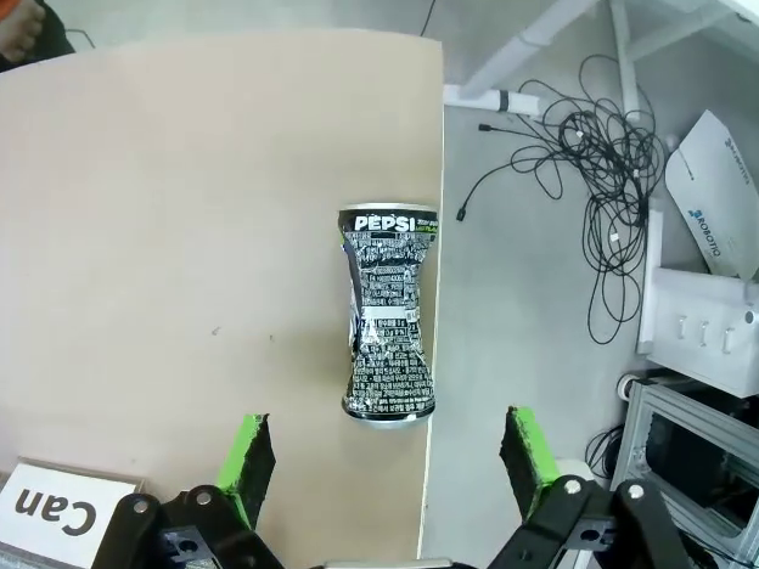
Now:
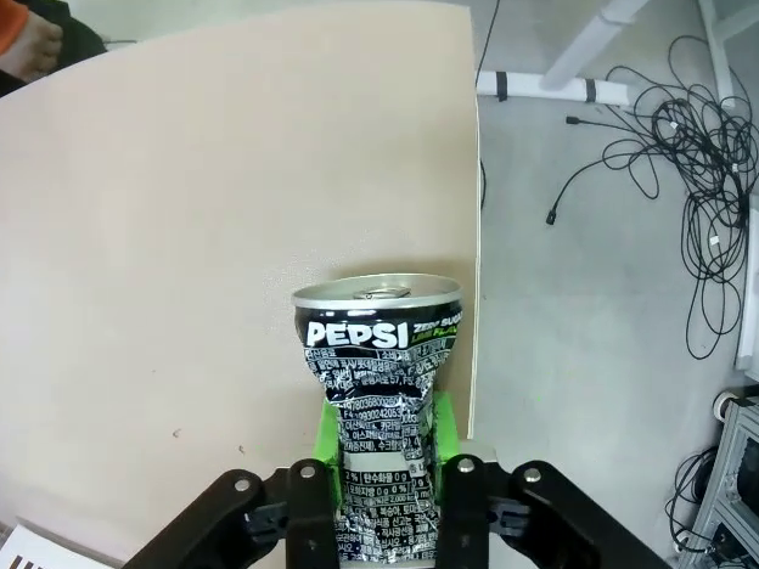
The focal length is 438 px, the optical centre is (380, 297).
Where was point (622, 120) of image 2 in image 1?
[531, 129]
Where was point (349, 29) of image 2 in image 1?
[366, 47]
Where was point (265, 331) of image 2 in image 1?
[299, 243]
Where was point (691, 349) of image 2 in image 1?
[593, 335]
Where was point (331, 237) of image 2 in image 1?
[349, 180]
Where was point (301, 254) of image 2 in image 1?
[328, 190]
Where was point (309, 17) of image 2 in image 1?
[338, 34]
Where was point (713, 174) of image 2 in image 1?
[614, 178]
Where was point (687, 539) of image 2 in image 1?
hidden
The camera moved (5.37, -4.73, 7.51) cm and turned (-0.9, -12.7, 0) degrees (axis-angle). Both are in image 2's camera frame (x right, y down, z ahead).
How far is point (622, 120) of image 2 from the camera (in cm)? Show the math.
Match in image 1: (531, 129)
Lens distortion: too large to triangulate
Depth by eye: about 93.7 cm
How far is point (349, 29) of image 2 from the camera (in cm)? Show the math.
Match in image 1: (366, 47)
Lens distortion: too large to triangulate
Depth by eye: about 14.8 cm
